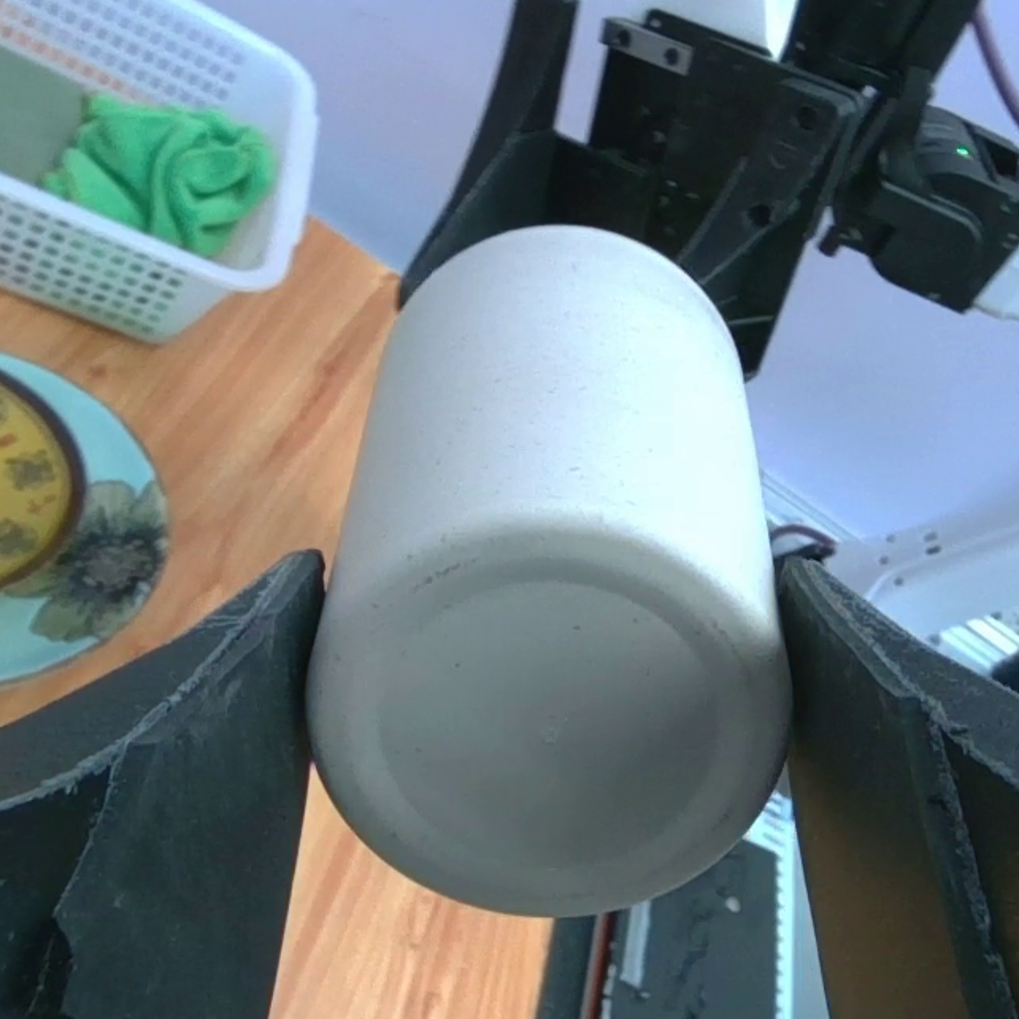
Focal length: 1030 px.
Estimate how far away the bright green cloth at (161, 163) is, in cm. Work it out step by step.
True size: about 11.7 cm
Opposite edges: (81, 130), (257, 203)
Size in pixels = sqrt((257 - 81)^2 + (203 - 130)^2) = 191 px
Depth = focal length * true size / size in pixels = 1030 * 11.7 / 191 = 63.1 cm
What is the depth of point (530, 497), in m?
0.130
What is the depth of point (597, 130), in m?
0.378
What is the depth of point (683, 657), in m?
0.130
